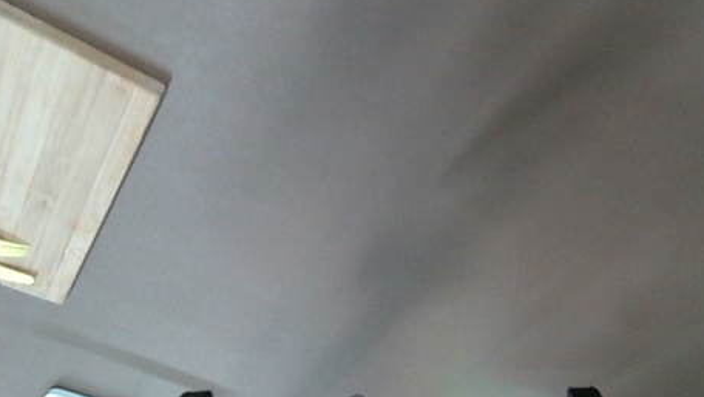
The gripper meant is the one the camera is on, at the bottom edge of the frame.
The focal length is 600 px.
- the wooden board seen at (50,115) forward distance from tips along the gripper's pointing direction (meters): 0.316
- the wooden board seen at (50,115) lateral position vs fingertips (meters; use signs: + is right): -0.288
